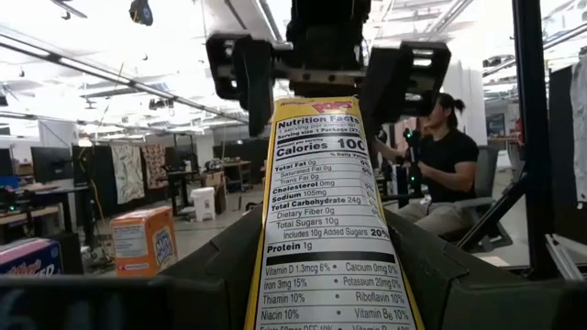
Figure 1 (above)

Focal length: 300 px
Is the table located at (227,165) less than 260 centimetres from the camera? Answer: no
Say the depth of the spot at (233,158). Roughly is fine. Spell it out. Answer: six hundred sixteen centimetres
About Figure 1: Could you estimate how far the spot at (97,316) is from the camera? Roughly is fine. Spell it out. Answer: four centimetres
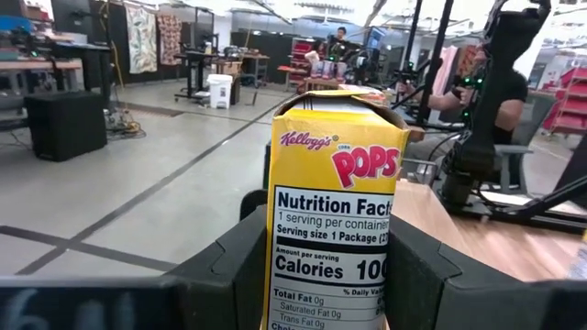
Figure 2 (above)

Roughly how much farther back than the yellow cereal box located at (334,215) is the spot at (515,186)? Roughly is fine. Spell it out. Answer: one hundred ninety-eight centimetres
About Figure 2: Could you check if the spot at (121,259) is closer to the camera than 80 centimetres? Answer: no
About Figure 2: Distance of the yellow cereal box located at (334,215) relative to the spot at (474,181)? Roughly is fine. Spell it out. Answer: seventy centimetres
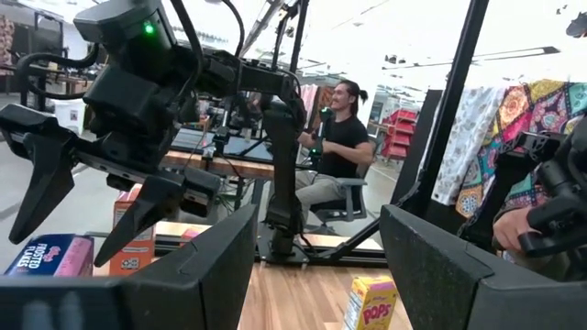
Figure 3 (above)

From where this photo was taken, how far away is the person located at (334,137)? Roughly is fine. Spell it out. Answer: two hundred thirty-two centimetres
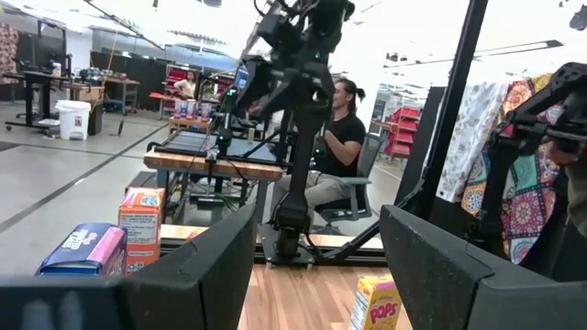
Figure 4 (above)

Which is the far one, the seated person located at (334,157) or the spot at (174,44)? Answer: the spot at (174,44)
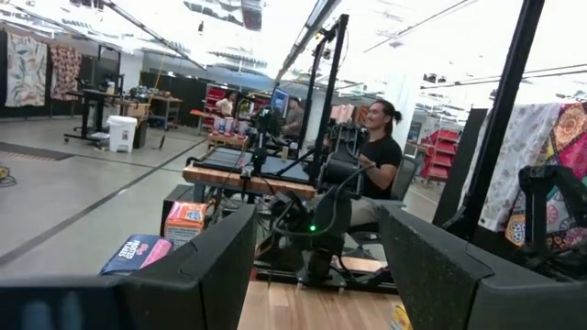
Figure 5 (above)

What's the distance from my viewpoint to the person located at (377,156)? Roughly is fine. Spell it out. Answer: two hundred twenty centimetres
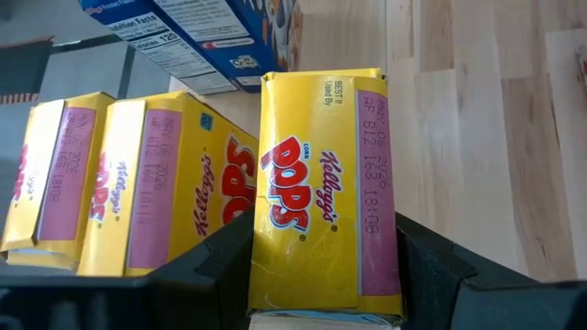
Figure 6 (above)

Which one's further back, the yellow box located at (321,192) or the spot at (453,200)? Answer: the spot at (453,200)
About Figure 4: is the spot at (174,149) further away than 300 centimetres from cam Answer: no
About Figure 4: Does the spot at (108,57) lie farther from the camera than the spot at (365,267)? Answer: yes
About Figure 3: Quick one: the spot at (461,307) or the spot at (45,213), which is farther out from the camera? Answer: the spot at (45,213)
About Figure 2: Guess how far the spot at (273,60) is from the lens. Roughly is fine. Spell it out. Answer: five hundred eighty-two centimetres
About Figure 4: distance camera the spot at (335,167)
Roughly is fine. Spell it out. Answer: two hundred forty-one centimetres
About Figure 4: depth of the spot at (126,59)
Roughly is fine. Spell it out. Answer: five hundred twenty-three centimetres
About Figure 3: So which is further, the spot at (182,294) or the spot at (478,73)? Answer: the spot at (478,73)
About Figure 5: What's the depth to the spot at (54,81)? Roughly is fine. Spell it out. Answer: five hundred five centimetres
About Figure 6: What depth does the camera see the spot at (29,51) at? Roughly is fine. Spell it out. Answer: two hundred sixteen centimetres
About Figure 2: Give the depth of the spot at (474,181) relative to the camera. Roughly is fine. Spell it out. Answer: sixty-six centimetres
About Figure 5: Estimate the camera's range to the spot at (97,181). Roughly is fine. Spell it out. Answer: three hundred sixty centimetres
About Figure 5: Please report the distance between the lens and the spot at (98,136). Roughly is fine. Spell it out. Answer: five hundred four centimetres
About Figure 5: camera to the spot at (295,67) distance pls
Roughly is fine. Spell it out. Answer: five hundred thirty-five centimetres
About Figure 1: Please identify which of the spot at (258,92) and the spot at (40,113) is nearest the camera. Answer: the spot at (258,92)
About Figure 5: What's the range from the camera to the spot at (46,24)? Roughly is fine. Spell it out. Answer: four hundred ninety-seven centimetres
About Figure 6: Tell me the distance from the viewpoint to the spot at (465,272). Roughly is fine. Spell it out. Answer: six centimetres
